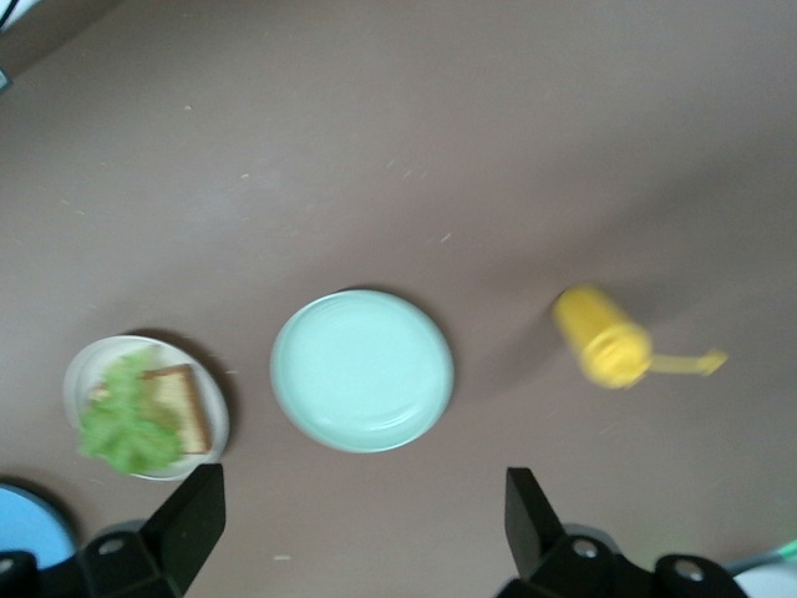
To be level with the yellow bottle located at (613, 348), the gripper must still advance 21.4 centimetres.
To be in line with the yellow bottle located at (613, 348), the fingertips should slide 18.0 centimetres to the right.
